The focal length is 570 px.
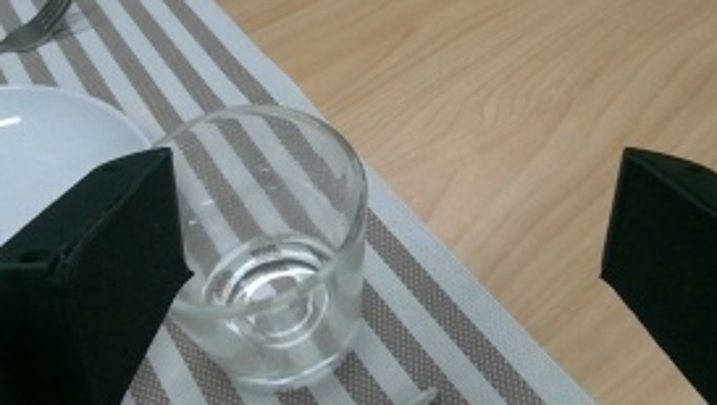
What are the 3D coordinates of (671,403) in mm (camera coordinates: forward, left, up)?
(211, -117, -75)

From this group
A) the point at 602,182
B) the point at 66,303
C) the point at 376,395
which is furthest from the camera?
the point at 602,182

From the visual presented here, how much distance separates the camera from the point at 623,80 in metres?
0.306

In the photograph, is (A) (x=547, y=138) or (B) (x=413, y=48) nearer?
(A) (x=547, y=138)

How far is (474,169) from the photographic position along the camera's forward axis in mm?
276

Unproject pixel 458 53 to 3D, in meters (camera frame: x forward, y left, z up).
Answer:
(0.323, -0.057, 0.084)

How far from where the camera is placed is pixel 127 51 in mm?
336

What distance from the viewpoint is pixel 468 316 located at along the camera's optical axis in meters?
0.234

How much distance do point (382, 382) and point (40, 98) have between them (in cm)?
22.4

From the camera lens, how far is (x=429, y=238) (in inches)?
10.05

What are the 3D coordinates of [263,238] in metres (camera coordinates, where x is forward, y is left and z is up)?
(0.229, 0.038, -0.014)

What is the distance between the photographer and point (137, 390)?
22.2 centimetres

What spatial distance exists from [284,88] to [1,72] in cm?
16.9

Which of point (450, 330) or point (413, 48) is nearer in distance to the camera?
point (450, 330)

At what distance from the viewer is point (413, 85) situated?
1.018 feet

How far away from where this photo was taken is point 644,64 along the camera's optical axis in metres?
0.312

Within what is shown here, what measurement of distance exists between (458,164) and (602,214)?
7.0cm

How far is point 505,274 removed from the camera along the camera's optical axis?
0.800 ft

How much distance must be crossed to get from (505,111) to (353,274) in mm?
155

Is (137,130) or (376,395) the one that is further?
(137,130)

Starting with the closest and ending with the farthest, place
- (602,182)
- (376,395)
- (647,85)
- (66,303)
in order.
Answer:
(66,303), (376,395), (602,182), (647,85)

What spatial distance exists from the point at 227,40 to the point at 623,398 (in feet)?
0.903
